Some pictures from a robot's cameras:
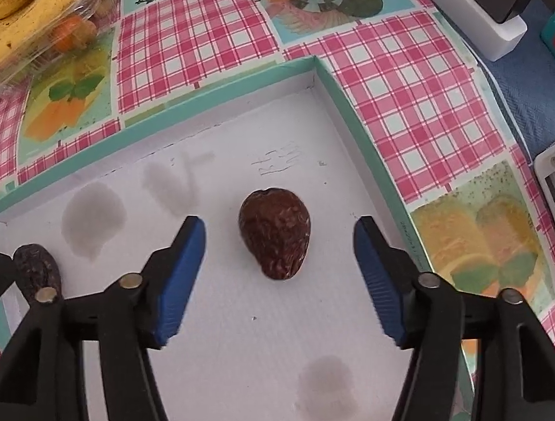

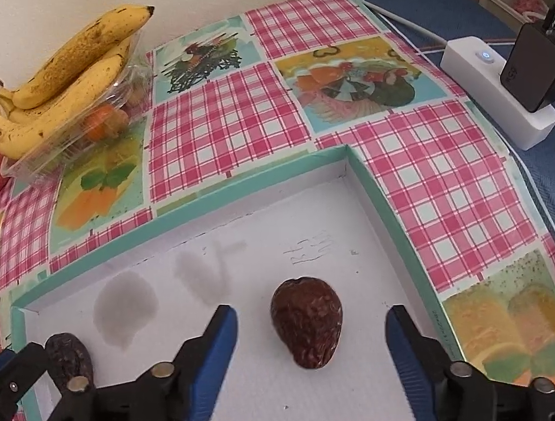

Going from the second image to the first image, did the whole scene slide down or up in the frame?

Up.

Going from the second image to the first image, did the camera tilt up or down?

Down.

